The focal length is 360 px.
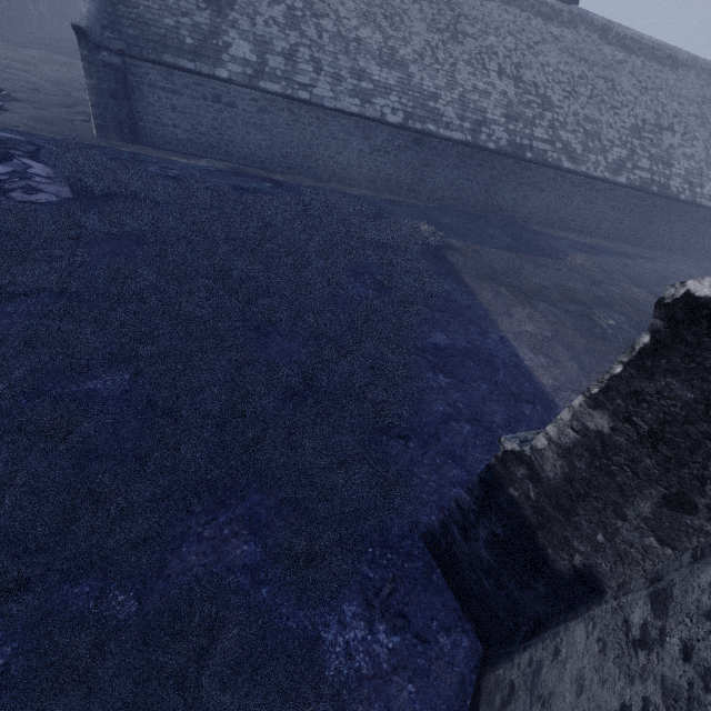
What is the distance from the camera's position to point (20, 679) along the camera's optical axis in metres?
2.93

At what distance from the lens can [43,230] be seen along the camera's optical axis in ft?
24.4

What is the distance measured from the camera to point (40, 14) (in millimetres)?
26984

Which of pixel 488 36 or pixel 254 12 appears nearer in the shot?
pixel 254 12

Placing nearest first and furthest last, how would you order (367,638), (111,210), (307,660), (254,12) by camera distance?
(307,660) → (367,638) → (111,210) → (254,12)

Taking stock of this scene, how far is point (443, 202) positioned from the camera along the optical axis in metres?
17.7

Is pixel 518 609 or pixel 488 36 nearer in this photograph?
pixel 518 609

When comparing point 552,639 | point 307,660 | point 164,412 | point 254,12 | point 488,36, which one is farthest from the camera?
point 488,36

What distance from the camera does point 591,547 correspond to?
2.80 meters

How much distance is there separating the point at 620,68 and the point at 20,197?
27384 mm

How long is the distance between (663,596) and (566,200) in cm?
2094

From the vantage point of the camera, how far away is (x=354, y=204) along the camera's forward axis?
13859mm

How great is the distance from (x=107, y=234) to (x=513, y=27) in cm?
2089

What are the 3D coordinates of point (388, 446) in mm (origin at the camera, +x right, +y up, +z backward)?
(521, -1439, -5648)

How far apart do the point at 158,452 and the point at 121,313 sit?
9.68ft

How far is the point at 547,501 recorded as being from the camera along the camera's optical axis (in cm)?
310

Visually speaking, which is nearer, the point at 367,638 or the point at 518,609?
the point at 518,609

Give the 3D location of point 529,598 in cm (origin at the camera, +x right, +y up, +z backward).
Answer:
(165, -231, -338)

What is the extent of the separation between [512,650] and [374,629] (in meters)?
1.41

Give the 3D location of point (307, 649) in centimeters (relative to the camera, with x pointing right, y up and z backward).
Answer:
(-50, -303, -367)

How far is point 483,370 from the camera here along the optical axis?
26.5 feet

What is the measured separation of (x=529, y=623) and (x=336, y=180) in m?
16.8

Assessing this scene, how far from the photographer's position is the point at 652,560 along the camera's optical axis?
243 centimetres
